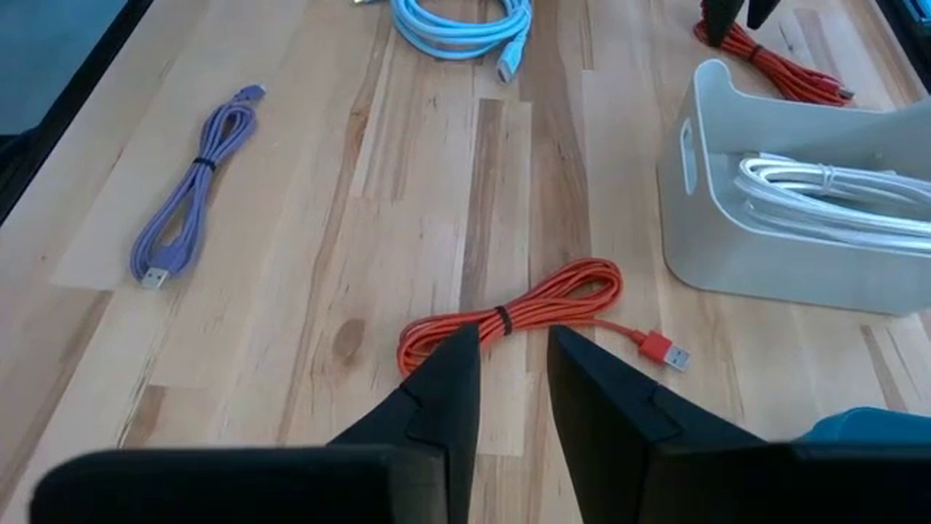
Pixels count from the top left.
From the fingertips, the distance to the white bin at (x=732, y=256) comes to 21.7 cm.
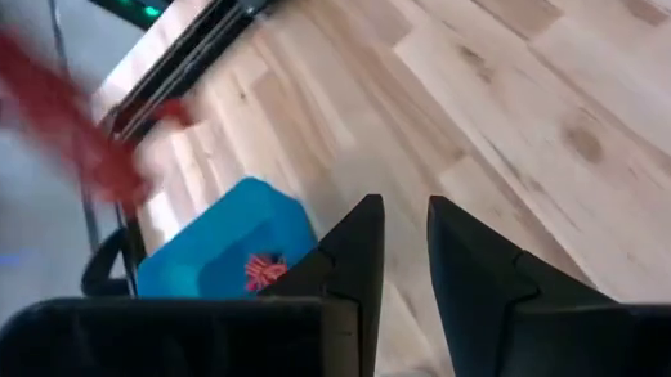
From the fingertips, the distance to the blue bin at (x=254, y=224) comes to 38.1 cm.
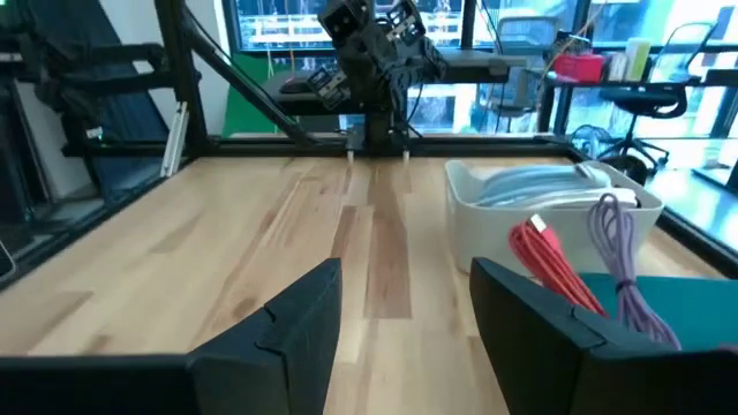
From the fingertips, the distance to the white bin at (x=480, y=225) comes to 25.9 cm.
